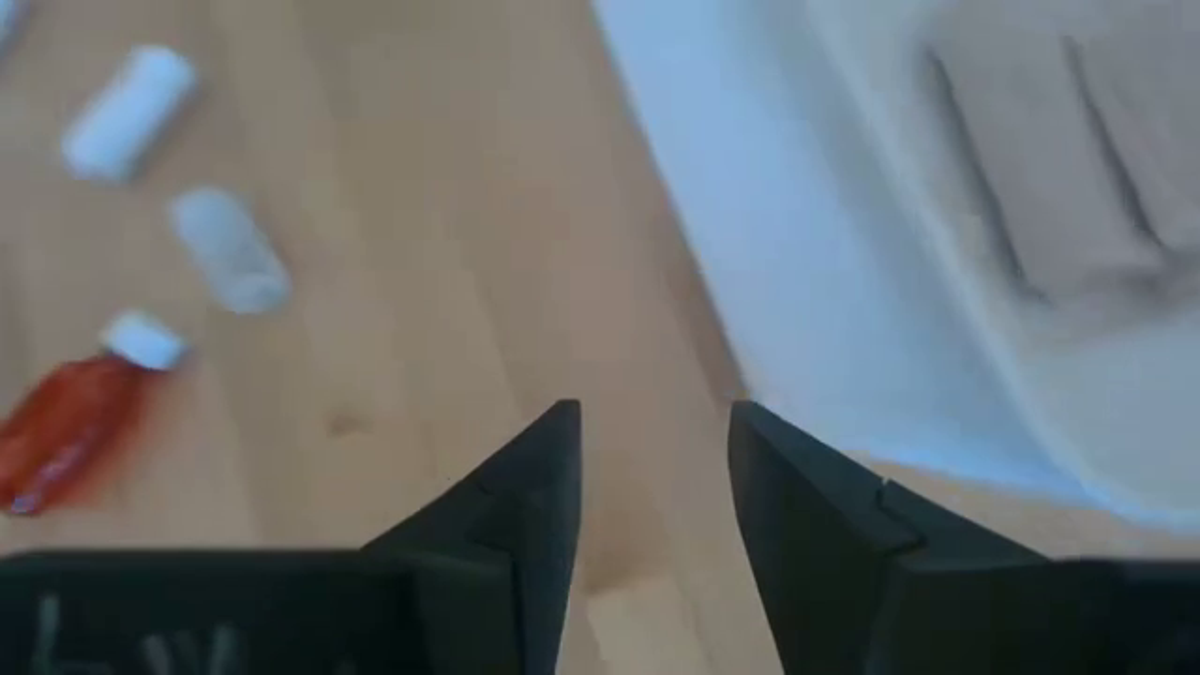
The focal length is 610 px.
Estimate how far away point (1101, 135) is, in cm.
26.7
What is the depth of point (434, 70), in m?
0.346
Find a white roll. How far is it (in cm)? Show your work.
Location: (109, 137)
Edge pixels: (81, 177), (174, 53)
Size in the image = √((174 − 81)² + (177 − 53)²) = 155 px
Actual size ≈ 8.3 cm
Depth = focal length × actual size / size in the image = 610 × 8.3 / 155 = 32.7 cm
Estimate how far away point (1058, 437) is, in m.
0.290
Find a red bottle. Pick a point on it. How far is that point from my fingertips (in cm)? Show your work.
Where the fingertips would meet: pixel (657, 442), depth ≈ 10.9 cm
Red bottle: pixel (77, 411), depth ≈ 28.0 cm
Ahead = object depth − fingertip depth = 28.0 − 10.9 = 17.1 cm
Right of the fingertips ≈ -25.2 cm
Down from the fingertips ≈ 1.6 cm
Distance = √(ahead² + right² + down²) = √(17.1² + (-25.2)² + 1.6²) = 30.5 cm
